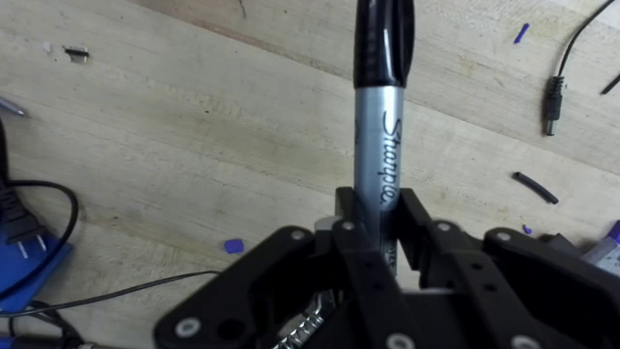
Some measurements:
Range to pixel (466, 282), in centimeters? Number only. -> 9.1
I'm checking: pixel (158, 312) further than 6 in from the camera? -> yep
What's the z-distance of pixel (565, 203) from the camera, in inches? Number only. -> 11.5
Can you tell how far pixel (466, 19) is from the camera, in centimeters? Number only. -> 24.1
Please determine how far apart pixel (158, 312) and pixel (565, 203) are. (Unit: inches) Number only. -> 14.7
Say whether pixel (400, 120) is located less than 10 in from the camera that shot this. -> yep
